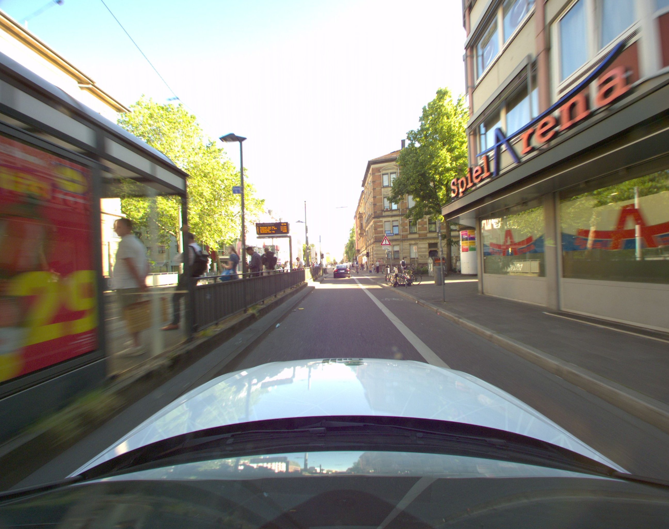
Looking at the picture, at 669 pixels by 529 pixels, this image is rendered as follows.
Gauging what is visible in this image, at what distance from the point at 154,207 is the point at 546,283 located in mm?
8592

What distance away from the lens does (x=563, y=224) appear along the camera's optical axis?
6.22 meters

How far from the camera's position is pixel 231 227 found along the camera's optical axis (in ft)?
124

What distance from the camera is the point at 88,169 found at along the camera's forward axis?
235 centimetres

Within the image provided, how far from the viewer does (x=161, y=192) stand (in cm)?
396

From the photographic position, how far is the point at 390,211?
38.2 m

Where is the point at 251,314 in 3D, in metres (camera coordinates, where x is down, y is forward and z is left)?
(1.22, 5.97, 2.10)

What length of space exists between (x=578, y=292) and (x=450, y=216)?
4.96 m

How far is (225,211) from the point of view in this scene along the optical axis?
32.1 meters

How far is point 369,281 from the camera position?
69.8 ft

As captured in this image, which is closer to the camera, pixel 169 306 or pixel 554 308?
pixel 169 306

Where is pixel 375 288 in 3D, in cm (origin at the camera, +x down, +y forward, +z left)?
(155, 1566, -225)

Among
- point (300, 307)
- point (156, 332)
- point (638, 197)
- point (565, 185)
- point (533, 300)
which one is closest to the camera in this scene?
point (156, 332)

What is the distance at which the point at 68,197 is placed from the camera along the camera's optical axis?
2.16m

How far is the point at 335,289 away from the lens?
50.0 ft

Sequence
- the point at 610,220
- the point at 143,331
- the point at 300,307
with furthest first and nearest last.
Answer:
1. the point at 300,307
2. the point at 610,220
3. the point at 143,331

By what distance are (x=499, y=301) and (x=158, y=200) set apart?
900 centimetres

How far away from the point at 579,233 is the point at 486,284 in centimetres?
390

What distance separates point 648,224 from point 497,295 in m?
4.67

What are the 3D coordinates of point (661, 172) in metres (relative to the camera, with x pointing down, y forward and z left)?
(-1.78, 5.02, -6.46)

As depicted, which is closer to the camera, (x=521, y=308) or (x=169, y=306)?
(x=169, y=306)

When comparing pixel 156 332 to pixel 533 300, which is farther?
pixel 533 300

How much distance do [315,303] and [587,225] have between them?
8242 millimetres
